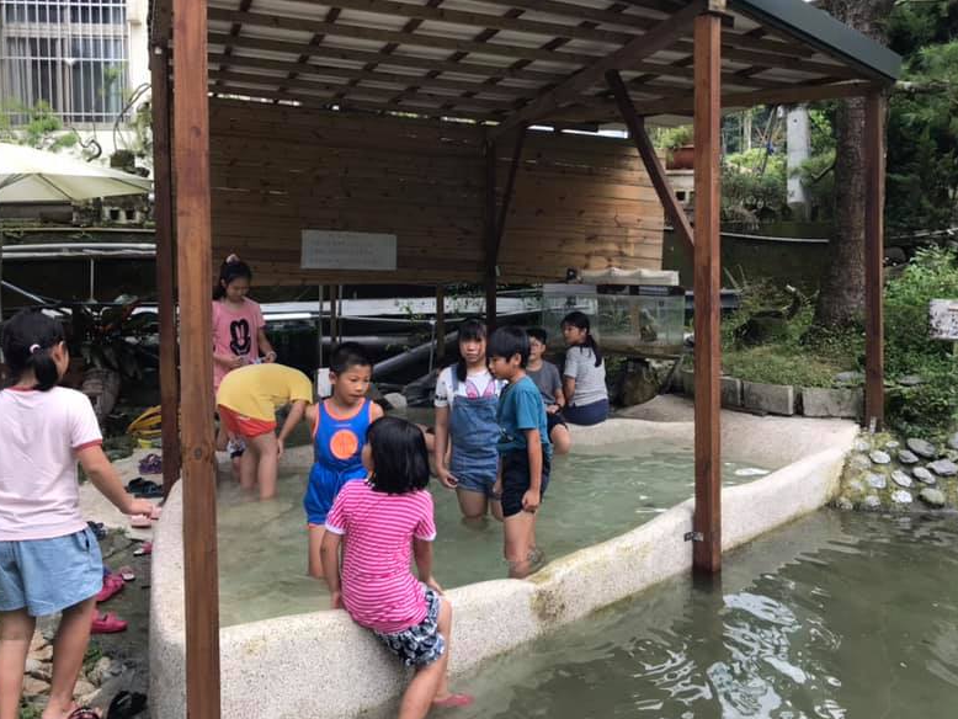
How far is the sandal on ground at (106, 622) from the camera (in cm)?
378.7
